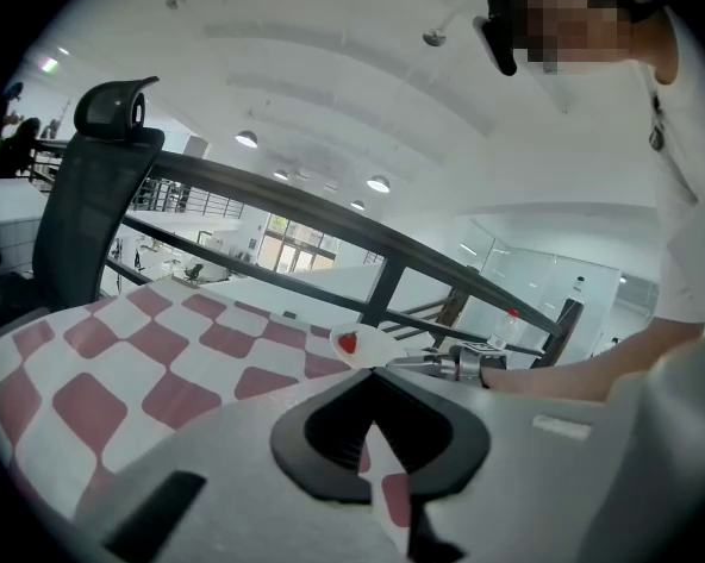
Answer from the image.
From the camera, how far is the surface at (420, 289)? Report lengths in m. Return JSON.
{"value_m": 2.356}
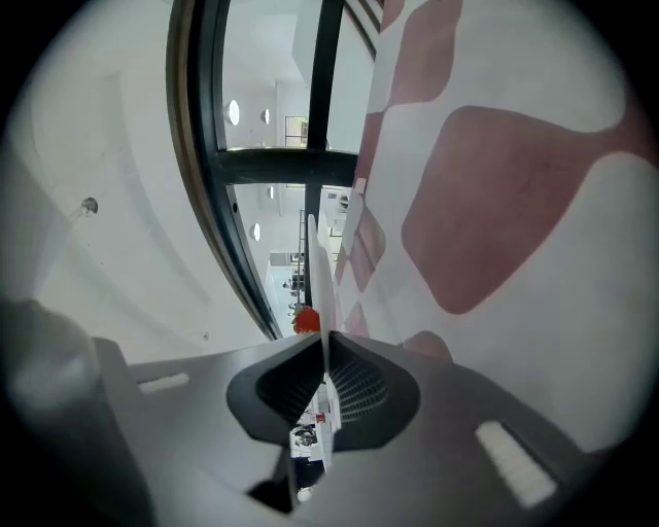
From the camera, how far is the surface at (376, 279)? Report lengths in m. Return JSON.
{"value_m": 0.145}
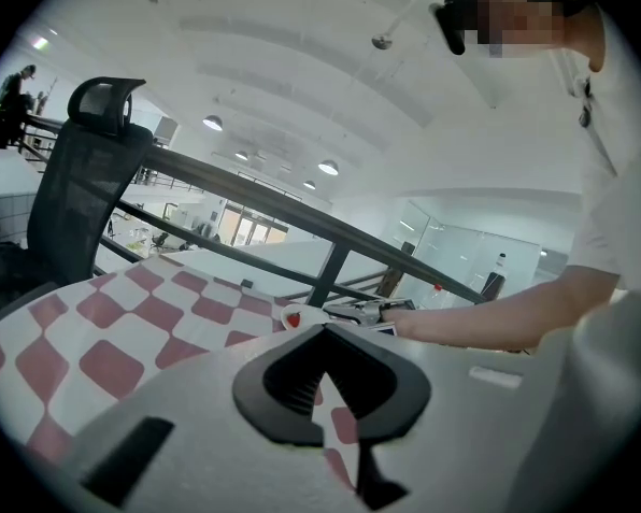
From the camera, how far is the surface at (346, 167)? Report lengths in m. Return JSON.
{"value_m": 4.828}
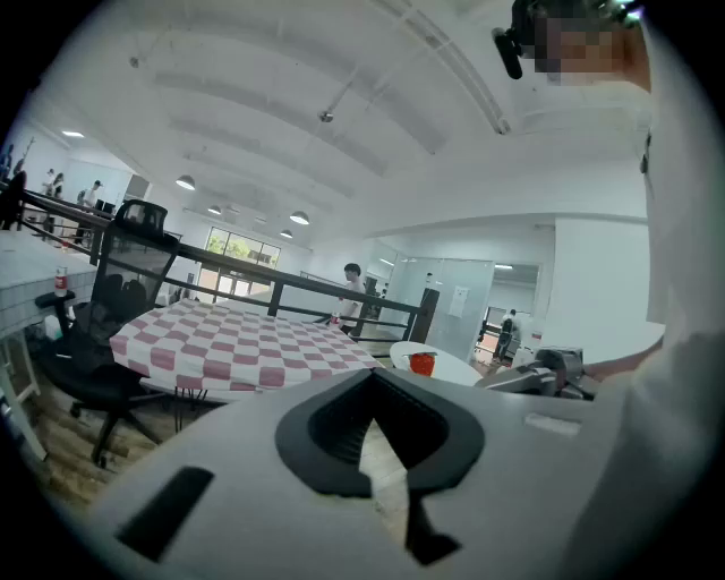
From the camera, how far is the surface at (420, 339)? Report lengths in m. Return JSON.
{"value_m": 2.190}
